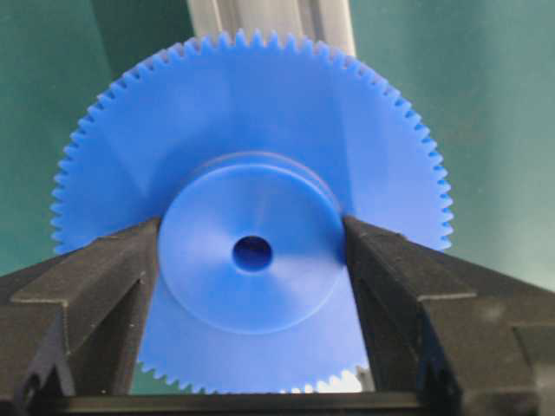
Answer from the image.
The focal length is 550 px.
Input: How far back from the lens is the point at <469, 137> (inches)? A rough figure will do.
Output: I'd estimate 10 in.
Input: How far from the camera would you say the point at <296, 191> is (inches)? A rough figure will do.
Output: Roughly 6 in from the viewpoint.
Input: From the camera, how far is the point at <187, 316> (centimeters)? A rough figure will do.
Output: Roughly 18 cm.
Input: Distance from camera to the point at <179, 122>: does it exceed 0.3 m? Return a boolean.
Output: false
